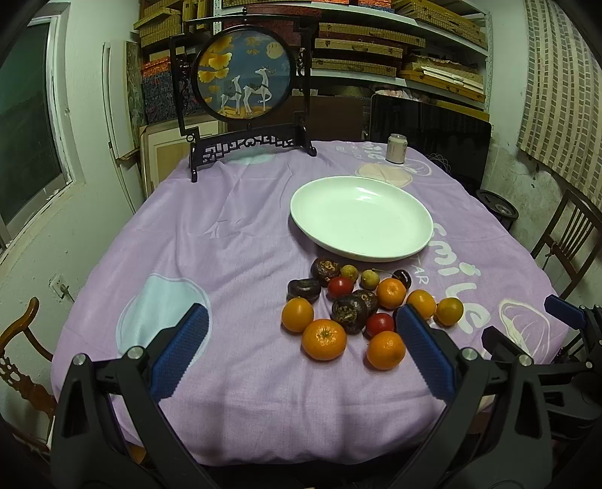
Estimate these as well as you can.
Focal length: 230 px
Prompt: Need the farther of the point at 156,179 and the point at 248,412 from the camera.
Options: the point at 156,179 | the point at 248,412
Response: the point at 156,179

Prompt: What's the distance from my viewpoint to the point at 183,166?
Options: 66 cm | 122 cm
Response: 66 cm

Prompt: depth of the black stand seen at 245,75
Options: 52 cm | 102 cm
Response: 52 cm

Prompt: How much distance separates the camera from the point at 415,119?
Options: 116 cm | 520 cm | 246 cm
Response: 116 cm

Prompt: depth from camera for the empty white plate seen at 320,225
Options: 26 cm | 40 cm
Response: 40 cm

